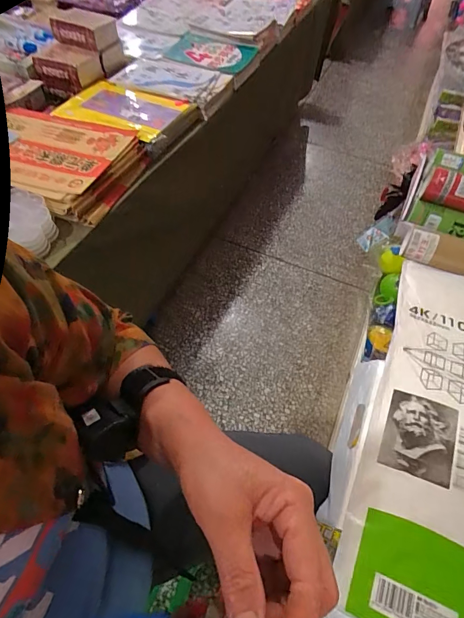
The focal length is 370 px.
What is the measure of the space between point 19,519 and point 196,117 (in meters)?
1.029

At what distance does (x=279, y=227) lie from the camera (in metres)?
1.508

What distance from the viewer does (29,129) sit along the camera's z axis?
0.869 meters

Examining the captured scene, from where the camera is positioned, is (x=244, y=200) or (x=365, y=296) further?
(x=244, y=200)

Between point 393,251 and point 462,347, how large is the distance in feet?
1.783

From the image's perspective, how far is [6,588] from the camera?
0.223 meters

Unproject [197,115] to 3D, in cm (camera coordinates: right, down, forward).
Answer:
(-9.5, -53.5, 101.4)

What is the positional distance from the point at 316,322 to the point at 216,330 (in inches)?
13.80

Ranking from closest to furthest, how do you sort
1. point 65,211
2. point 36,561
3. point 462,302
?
point 36,561 → point 462,302 → point 65,211

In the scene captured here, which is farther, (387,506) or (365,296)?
(365,296)

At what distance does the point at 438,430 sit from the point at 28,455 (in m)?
0.479

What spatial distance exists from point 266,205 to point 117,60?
775mm

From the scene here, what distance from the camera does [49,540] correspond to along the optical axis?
248 millimetres

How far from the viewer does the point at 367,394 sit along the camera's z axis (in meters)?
0.584

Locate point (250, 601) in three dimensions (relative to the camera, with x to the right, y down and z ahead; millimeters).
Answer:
(9, 149, 186)

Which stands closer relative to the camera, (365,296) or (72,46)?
(72,46)

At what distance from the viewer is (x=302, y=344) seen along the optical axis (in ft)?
4.058

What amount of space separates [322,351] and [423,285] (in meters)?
0.597

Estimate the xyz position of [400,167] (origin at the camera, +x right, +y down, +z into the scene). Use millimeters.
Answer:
(680, -572, 1485)

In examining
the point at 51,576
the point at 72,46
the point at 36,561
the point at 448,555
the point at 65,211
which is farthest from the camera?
the point at 72,46

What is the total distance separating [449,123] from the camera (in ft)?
4.930

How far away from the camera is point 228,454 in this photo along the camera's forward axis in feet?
0.797

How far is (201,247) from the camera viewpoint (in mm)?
1497
